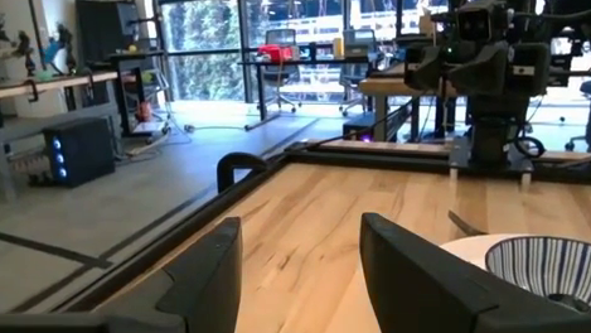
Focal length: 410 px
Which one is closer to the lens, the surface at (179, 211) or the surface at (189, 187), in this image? surface at (179, 211)
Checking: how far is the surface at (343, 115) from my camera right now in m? 4.70
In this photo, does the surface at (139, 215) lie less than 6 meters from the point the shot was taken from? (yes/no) yes
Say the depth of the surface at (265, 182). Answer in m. 0.73
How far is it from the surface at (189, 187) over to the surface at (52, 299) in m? 1.40
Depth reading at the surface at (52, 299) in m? 1.72
